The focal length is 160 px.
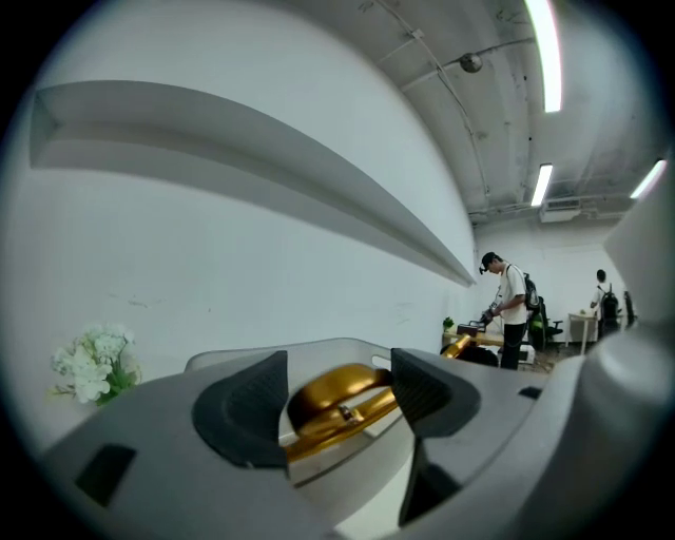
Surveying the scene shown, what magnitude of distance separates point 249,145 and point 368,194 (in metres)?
0.43

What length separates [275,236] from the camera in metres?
0.43

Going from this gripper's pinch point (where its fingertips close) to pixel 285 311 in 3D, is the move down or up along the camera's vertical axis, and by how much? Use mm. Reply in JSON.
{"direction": "down", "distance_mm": 69}

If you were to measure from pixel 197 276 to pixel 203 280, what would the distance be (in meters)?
0.01

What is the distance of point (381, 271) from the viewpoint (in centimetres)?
75.7

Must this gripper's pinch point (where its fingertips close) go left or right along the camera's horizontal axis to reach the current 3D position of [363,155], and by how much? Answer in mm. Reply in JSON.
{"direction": "right", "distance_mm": 72}

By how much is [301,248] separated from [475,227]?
5196mm

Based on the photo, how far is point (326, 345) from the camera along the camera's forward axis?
0.36 meters

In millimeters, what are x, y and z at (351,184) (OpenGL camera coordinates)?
(44, 299, -517)

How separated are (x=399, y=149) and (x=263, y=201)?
736 mm

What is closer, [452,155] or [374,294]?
[374,294]

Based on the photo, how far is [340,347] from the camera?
0.38 metres

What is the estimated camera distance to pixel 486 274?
10.845 feet

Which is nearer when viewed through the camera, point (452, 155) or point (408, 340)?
point (408, 340)

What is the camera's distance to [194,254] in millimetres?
294

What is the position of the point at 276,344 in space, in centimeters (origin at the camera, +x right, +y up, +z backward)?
(-17.5, -21.2, -40.6)

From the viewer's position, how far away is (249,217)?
1.263ft

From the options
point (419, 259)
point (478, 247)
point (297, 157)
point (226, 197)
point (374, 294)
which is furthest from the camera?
point (478, 247)

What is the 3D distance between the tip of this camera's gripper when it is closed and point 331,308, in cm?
44.4

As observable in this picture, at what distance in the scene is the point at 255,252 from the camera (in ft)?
1.29

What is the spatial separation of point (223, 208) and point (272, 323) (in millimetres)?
333

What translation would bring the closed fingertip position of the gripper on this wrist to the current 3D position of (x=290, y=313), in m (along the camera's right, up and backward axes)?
(-0.150, -0.077, -0.335)

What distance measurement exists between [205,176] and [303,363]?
0.52 metres

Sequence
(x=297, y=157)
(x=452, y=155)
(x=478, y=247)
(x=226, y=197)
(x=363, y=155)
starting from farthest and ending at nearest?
(x=478, y=247) > (x=452, y=155) > (x=363, y=155) > (x=297, y=157) > (x=226, y=197)

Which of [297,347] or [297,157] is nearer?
[297,347]

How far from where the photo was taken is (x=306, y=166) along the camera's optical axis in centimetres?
43.5

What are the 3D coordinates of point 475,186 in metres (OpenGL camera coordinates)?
(2.600, 1.594, -2.283)
